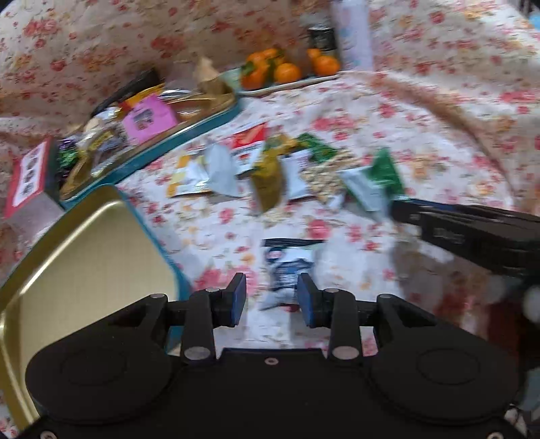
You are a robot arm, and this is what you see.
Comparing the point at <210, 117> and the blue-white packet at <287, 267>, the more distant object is the point at <210, 117>.
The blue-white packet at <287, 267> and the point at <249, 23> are 41.8 cm apart.
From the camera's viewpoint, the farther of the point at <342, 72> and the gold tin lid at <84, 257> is the point at <342, 72>.
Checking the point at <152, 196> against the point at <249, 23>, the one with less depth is the point at <152, 196>.
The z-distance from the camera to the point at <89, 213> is 25.7 cm.
